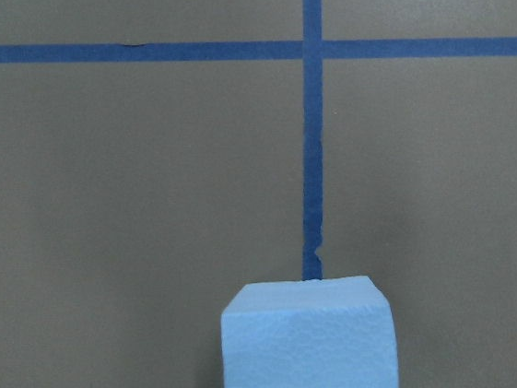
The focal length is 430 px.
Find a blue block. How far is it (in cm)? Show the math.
Pixel: (310, 333)
Edge pixels: (222, 332), (393, 332)
Span in pixels = 393 - 222 = 171 px
True span ~ 5.9 cm
Distance = focal length * true span / span in pixels = 430 * 5.9 / 171 = 14.8 cm
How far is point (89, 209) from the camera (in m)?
0.217
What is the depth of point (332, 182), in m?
0.213
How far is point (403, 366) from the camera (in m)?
0.204
